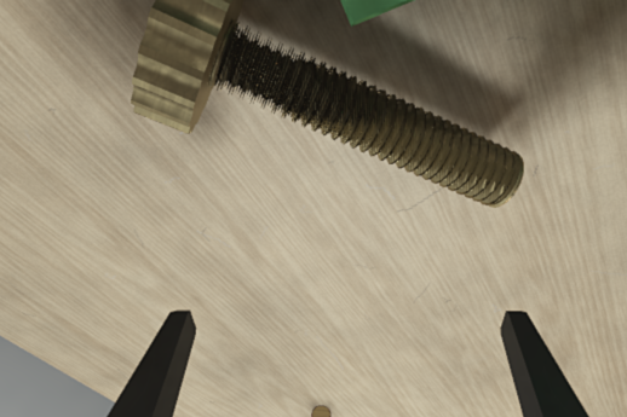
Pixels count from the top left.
Is the gripper more to the left than point (452, 340) is?

Yes.

How far to the left or right of where the gripper is pointing is the bolt? In cm, please. Answer in a sentence.

Seen from the wrist camera, the bolt is offset from the fingertips by 0.9 cm to the left.

If the end effector travels 4.1 cm straight along where it's pointed, does it stop short of the bolt?

No.

do i go right to grab point (517, 284)?

Yes.

how much left or right till im lined up with point (316, 111)
In cm, please. Answer in a sentence.

The left/right displacement of point (316, 111) relative to the tool tip is 0.7 cm to the left.

